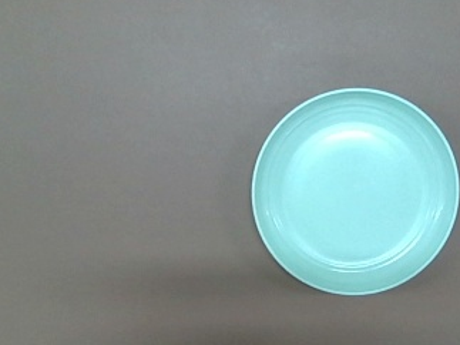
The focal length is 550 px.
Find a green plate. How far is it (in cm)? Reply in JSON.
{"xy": [355, 178], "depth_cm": 53.9}
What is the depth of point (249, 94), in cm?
53.7
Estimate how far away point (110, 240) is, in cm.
55.7
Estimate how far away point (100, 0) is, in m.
0.527
